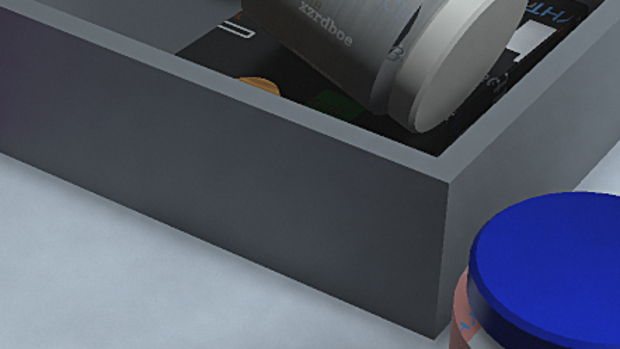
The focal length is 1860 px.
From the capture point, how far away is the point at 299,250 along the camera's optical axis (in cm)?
73.4

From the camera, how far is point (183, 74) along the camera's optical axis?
0.726 meters

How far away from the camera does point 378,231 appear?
0.705 m

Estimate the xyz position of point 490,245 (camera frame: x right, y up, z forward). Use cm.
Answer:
(5.7, -2.3, 58.6)

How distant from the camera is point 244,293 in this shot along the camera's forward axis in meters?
0.737

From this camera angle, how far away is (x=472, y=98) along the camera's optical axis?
82.9cm

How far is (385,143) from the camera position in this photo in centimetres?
69.3

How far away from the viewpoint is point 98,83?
75.2cm

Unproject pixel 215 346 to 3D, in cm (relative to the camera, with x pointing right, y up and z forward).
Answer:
(-3.6, -6.6, 71.0)

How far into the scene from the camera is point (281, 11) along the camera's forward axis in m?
0.778

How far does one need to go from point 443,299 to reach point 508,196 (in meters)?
0.053

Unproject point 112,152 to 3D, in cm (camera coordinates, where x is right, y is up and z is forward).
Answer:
(-8.1, 0.9, 76.8)

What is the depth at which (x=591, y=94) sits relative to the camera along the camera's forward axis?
77.7 centimetres
